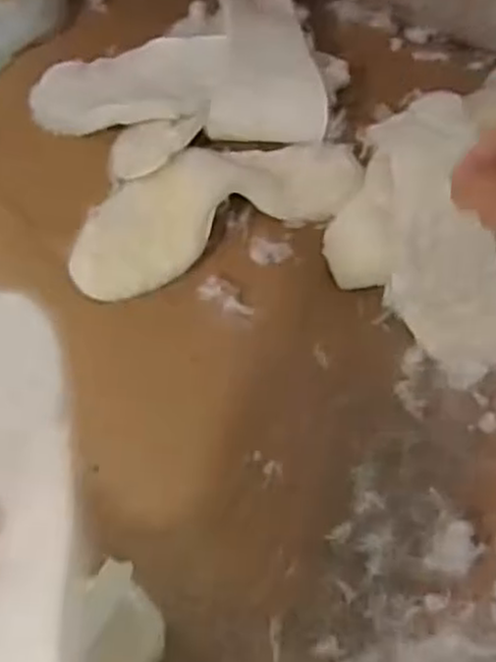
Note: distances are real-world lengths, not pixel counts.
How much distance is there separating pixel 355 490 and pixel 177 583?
0.137m

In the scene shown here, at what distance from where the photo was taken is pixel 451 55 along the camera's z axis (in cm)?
76.0

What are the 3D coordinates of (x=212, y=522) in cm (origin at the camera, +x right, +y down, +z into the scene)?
(-2.5, 13.2, 52.7)

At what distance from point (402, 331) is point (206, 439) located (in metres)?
0.169

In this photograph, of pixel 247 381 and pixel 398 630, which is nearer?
pixel 398 630

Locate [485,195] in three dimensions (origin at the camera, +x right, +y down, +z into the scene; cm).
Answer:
(13.0, -7.4, 43.6)

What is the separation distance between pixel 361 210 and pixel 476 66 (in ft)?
0.793

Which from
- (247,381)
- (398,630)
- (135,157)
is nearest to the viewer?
(398,630)

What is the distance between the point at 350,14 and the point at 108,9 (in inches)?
9.24

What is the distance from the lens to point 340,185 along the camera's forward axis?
25.38 inches

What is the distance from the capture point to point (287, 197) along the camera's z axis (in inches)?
25.04

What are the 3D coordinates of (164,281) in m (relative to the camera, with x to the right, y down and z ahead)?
(-0.065, -0.038, 0.600)

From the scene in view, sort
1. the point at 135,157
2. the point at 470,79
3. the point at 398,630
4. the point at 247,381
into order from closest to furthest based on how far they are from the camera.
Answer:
the point at 398,630 → the point at 247,381 → the point at 135,157 → the point at 470,79

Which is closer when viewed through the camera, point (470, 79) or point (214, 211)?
point (214, 211)

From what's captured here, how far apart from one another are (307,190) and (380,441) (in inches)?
8.51

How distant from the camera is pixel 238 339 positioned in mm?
588

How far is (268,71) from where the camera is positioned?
0.642m

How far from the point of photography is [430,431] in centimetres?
56.3

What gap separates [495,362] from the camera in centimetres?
57.3

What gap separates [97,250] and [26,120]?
166 mm

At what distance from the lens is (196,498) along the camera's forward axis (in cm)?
53.1

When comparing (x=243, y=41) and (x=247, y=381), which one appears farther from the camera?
(x=243, y=41)

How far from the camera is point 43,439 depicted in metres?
0.292
